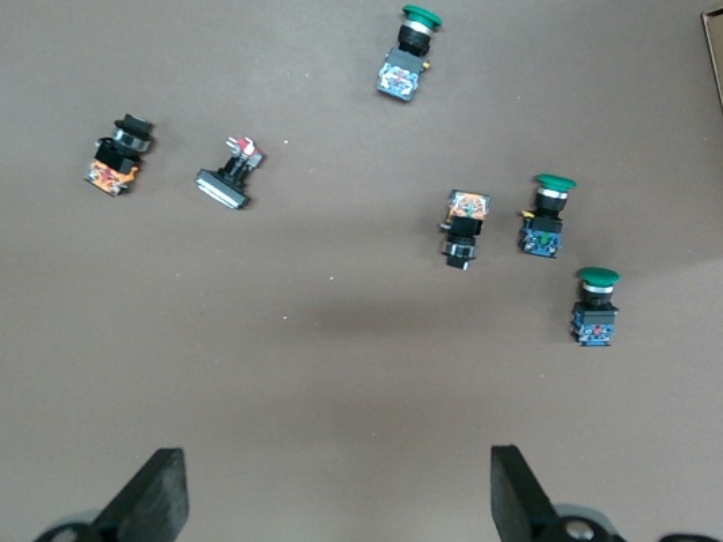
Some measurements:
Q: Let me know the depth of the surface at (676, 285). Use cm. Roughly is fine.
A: 55 cm from the camera.
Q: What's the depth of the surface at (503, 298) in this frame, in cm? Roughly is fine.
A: Maybe 55 cm.
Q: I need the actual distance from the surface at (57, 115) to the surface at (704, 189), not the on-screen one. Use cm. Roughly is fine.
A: roughly 65 cm
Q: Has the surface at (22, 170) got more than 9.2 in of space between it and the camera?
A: Yep
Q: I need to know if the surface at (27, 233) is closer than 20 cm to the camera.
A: Nope
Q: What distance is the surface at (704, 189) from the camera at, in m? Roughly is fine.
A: The camera is 0.52 m from the surface at (704, 189).
